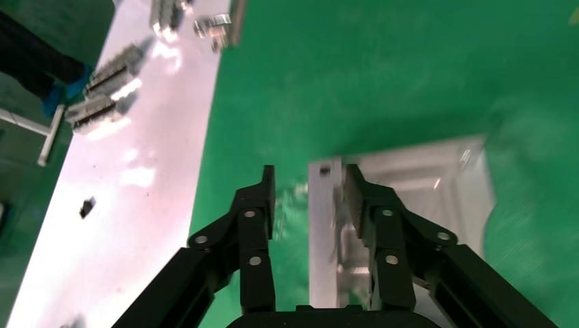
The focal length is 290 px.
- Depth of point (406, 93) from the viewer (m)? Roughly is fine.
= 0.25
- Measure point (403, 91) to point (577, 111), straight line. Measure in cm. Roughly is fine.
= 11
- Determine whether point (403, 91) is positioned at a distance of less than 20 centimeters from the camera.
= no
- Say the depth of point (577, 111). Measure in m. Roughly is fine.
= 0.20
